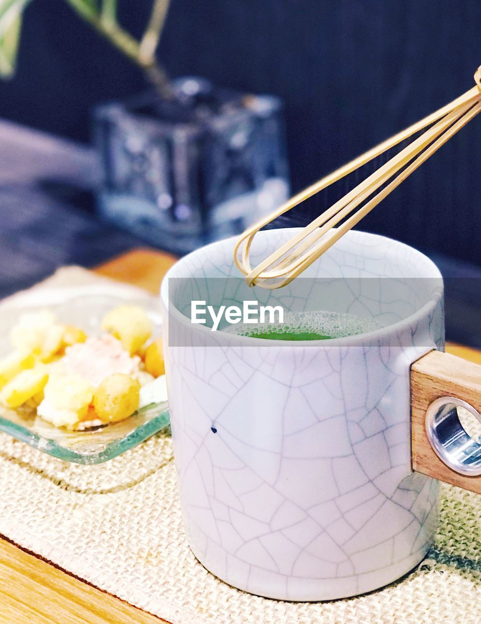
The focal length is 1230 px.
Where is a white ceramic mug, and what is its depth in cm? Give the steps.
Location: (306, 427)
Endpoints: (291, 599), (348, 232)
Size in pixels = √((348 - 291)² + (599 - 232)²) = 371 px
Physical size ≈ 10.3 cm
Distance = focal length × physical size / size in pixels = 1230 × 10.3 / 371 = 34.1 cm
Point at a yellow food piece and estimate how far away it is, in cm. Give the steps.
Location: (65, 399)
Endpoints: (48, 421), (82, 378)
Size in pixels = √((82 - 48)² + (421 - 378)²) = 55 px
Physical size ≈ 1.9 cm
Distance = focal length × physical size / size in pixels = 1230 × 1.9 / 55 = 42.5 cm
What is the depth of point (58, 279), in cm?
54.8
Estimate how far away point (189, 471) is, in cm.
35.6
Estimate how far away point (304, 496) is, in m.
0.34
